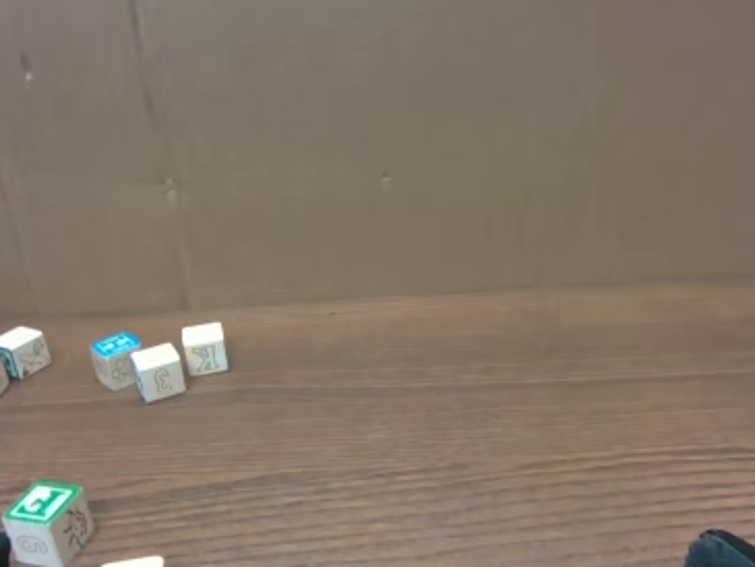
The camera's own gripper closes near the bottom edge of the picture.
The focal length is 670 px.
Question: How far forward must the end effector still travel before its fingertips draw even with the green-faced cube at (x=48, y=516) in inches? Just the number.
Answer: 7.7

Question: What's the horizontal offset of the green-faced cube at (x=48, y=516) from the tool tip in this view in inches?
Answer: left by 6.3

Question: how far forward must the claw go to be level with the pale cube at (x=158, y=373)
Answer in inches. Just the number.
Answer: 13.7

Question: Measure the sideways offset of the pale cube at (x=158, y=373) from the jaws. Answer in inches.
Answer: left by 5.9

